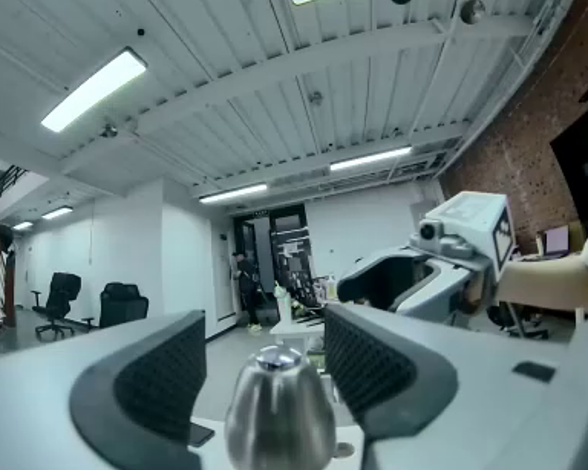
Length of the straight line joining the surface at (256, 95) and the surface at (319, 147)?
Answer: ~1.36 meters
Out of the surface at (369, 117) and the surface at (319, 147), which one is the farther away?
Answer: the surface at (319, 147)
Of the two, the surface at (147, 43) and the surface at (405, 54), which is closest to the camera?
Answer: the surface at (147, 43)
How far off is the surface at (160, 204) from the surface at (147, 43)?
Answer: ~2.12 meters
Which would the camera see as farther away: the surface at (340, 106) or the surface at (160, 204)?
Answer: the surface at (160, 204)
